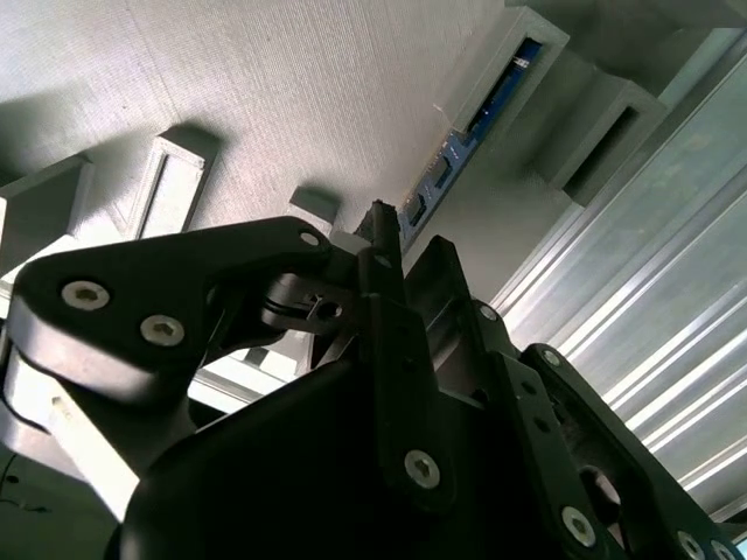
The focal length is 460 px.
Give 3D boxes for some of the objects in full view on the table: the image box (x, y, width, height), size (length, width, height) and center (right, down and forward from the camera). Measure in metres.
- gray rectangular block: [533, 71, 132, 134], [0.034, 0.016, 0.026], [0.067, -0.046, 0.143] m
- gray rectangular block: [435, 7, 135, 127], [0.035, 0.017, 0.024], [0.035, -0.061, 0.135] m

